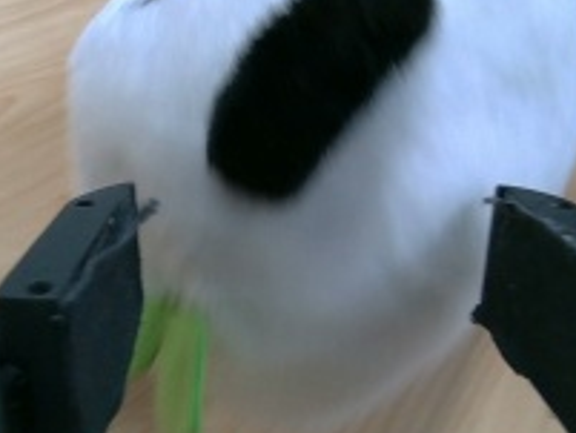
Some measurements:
The depth of pixel (24, 107) is 272 mm.
From the look of it, pixel (425, 216) is 121 mm from the camera.
Looking at pixel (290, 345) and pixel (382, 15), the one further back is pixel (290, 345).
In this photo, of pixel (333, 47) and pixel (104, 159), the one closer to the camera is pixel (333, 47).
